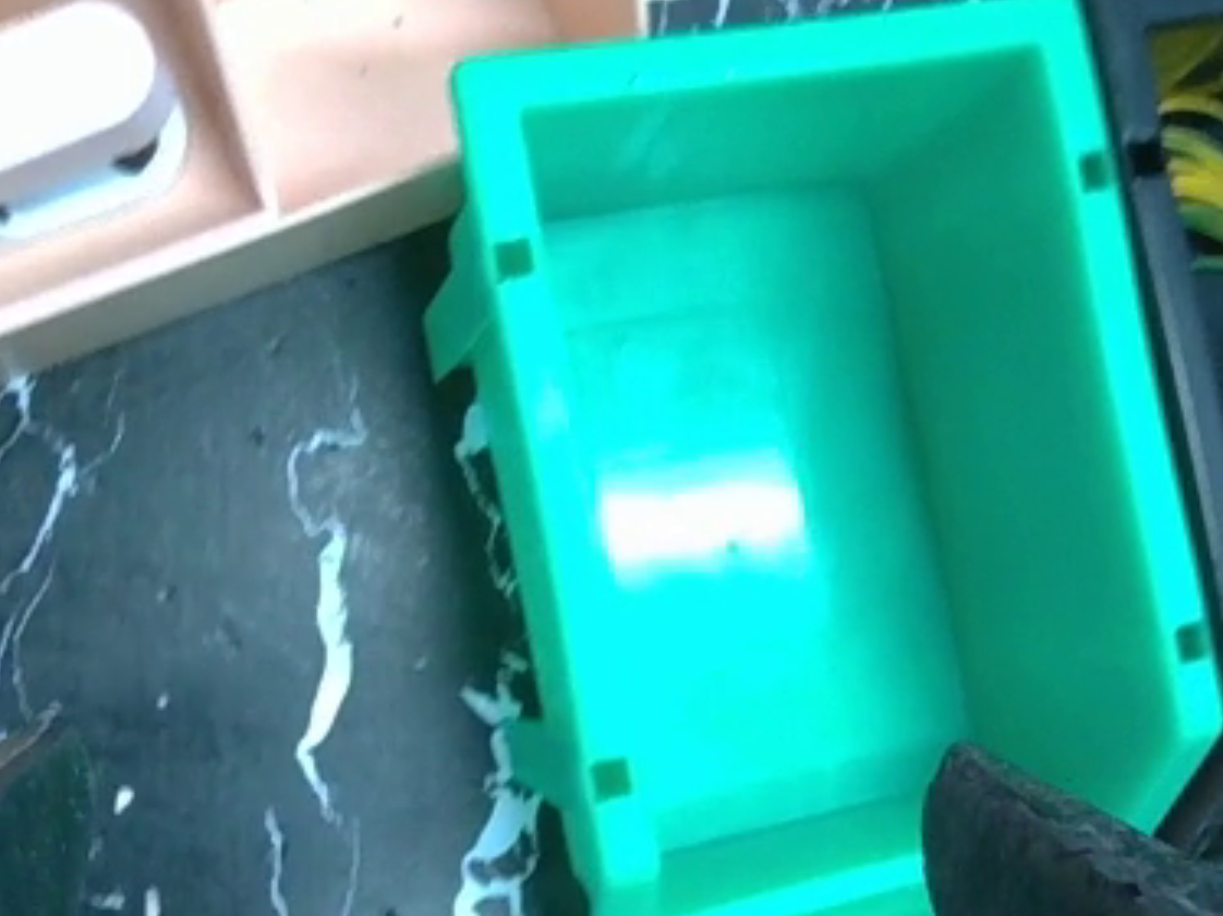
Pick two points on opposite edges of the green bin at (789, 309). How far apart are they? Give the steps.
True size: about 12.3 cm
Edges: (513, 551), (1161, 406)
Apparent size = sqrt((1161 - 513)^2 + (551 - 406)^2) = 664 px
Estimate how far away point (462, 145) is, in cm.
23.8
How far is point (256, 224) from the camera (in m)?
0.268
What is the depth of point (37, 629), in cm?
29.9
